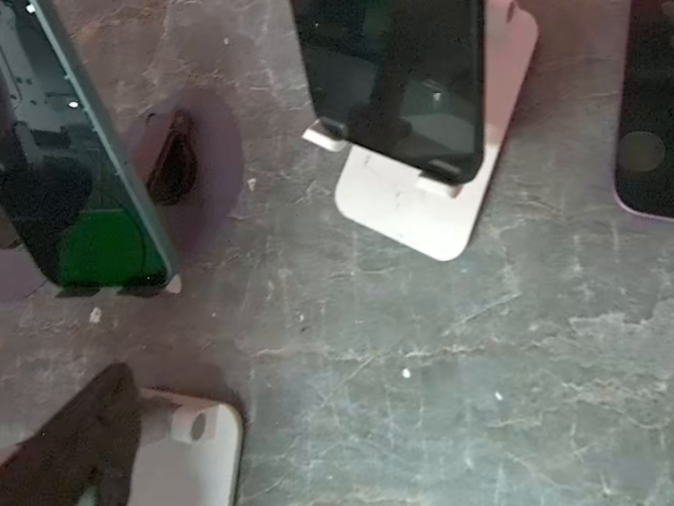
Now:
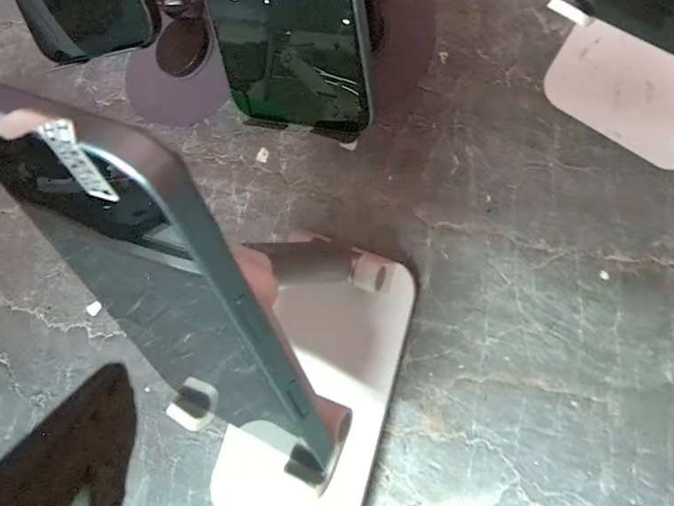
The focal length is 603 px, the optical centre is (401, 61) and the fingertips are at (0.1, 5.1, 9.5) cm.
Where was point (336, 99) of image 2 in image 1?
[136, 256]
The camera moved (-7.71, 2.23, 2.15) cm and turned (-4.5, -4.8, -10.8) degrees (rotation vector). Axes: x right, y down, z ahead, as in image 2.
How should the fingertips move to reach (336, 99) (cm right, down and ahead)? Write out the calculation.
Match in image 1: (136, 256)
Lens distortion: small
Corrected for the turn = (136, 256) rotated by (4.5, 4.8, 10.8) degrees = (173, 154)
Disparity in x = 173 - 336 = -163 px
Pixels from centre = 173 - 401 = -228 px
Depth = (focal length * move right - pixels from centre * move ahead) / disparity = (603 * (-7.71) - (-228) * 2.15) / (-163) = (-4649.13 - (-490.2)) / (-163) = -4158.93 / (-163) = 25.5 cm
Right of the camera = (x - centre x) * depth / focal length = (336 - 401) * 25.5 / 603 = -2.7 cm
Down from the camera = (y - centre y) * depth / focal length = (99 - 61) * 25.5 / 603 = 1.6 cm
Offset = (right, down, depth) - fingertips = (-2.7, 1.6, 25.5) - (0.1, 5.1, 9.5) = (-2.8, -3.5, 16.0) cm
Between the fingers? no
